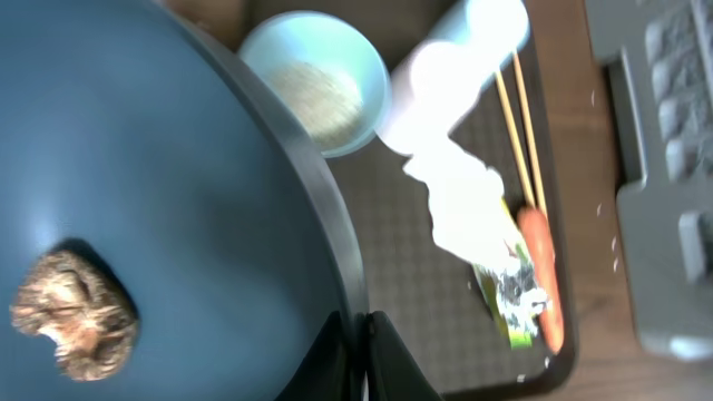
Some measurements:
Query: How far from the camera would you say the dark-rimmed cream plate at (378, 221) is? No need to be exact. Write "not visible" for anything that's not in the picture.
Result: not visible
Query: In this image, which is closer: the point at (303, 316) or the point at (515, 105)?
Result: The point at (303, 316).
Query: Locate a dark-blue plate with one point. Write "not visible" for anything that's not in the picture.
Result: (167, 167)
